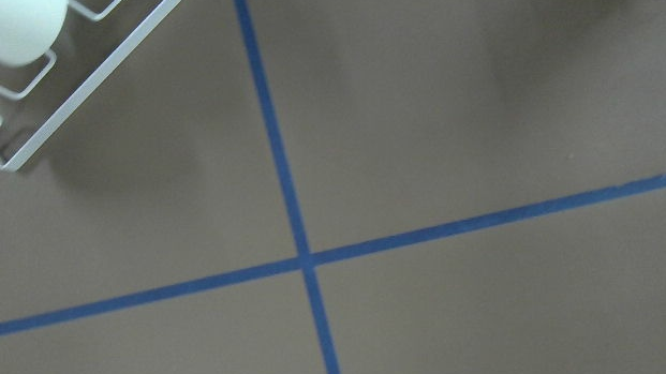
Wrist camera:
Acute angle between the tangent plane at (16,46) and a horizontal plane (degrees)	77 deg
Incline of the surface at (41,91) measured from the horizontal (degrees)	5 deg
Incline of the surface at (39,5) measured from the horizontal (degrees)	66 deg
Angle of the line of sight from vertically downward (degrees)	8 deg
